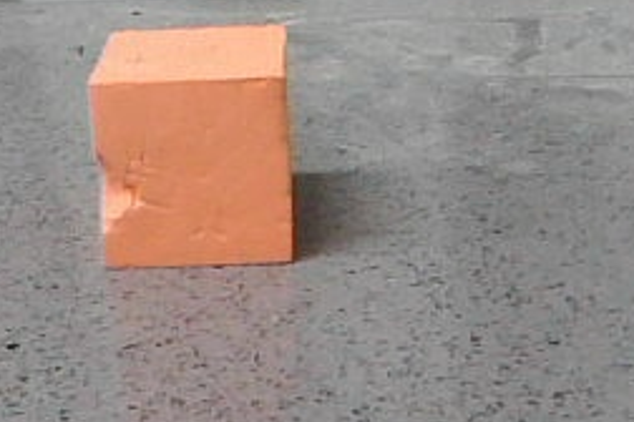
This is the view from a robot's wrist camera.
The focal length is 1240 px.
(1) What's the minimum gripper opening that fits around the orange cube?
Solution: 2.3 in
